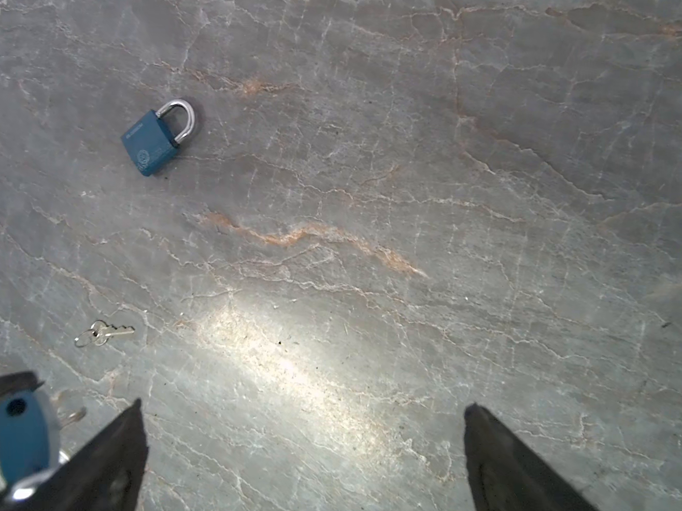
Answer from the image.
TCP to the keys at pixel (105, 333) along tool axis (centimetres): 17.3
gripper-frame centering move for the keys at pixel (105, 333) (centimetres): left: 17.1 and down: 12.6
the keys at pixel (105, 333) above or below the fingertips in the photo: above
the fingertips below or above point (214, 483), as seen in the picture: above
